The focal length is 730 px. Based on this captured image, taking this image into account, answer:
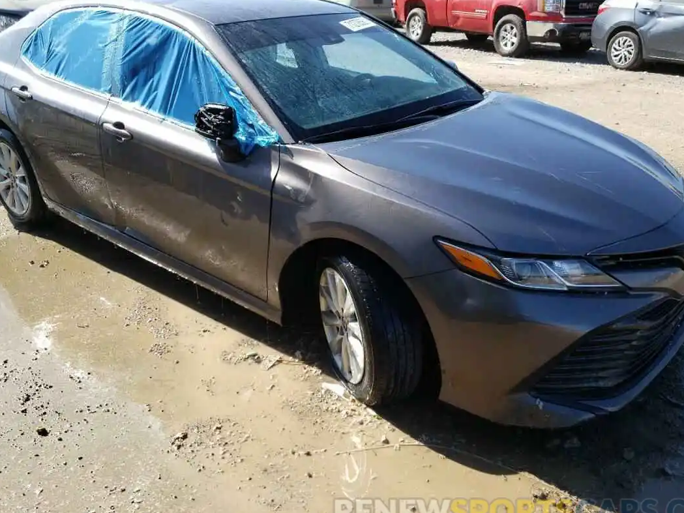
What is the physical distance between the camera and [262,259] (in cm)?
337

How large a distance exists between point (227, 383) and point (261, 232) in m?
0.76

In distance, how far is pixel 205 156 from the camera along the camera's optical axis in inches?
137

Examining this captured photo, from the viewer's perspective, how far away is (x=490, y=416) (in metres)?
2.80

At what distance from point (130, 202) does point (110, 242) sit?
109 cm

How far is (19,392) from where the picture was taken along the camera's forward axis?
11.5ft

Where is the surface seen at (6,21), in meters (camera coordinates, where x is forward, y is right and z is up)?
(8.72, -4.05, 2.84)

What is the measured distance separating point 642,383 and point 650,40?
389 inches

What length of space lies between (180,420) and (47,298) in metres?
1.67

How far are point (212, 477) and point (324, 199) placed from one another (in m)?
1.20

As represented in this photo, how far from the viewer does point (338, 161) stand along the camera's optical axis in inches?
121

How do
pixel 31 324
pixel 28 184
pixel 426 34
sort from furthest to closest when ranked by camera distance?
pixel 426 34 > pixel 28 184 > pixel 31 324

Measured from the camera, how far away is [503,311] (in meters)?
2.61

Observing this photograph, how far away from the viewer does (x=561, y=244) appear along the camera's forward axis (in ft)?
8.65

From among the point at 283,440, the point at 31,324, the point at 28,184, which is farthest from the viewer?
the point at 28,184

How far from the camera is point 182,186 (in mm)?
3636

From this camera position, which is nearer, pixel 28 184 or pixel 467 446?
pixel 467 446

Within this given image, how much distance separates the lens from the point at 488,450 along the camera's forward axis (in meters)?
2.97

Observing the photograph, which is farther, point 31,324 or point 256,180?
point 31,324

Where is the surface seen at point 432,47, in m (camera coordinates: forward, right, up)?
(15.92, 2.01, 4.62)

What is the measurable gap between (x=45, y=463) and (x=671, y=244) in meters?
2.67

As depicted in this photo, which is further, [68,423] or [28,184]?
[28,184]

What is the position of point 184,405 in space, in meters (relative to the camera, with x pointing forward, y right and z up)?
(3.36, -0.72, -0.69)
